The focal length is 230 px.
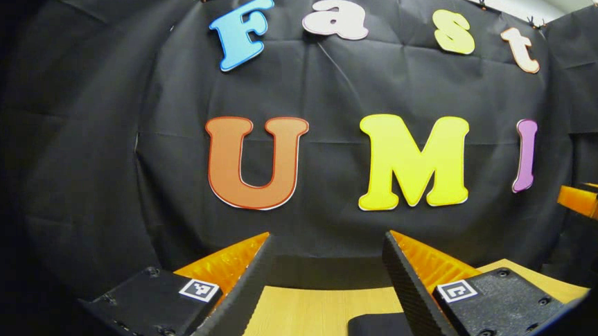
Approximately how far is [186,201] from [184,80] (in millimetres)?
465

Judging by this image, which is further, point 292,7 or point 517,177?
point 292,7

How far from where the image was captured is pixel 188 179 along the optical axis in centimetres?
63.7

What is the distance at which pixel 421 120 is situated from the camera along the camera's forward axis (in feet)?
1.789

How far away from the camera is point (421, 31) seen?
1.792 ft

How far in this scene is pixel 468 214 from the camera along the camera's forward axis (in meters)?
0.539

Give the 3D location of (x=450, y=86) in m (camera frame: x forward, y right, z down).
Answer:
(0.526, 0.466, -0.282)

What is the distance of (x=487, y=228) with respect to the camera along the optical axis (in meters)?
0.534

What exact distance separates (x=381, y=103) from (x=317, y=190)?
32.7 centimetres

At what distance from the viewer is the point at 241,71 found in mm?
653

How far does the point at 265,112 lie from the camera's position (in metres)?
0.628

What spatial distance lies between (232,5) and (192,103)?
0.536 meters

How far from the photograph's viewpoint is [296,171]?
0.593 m

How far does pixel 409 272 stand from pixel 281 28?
0.842 m

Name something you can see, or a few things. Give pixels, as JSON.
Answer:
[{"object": "jeans", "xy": [380, 335]}, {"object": "wooden table", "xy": [310, 329]}]

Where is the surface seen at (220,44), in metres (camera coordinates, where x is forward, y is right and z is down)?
(0.671, -0.316, -0.502)
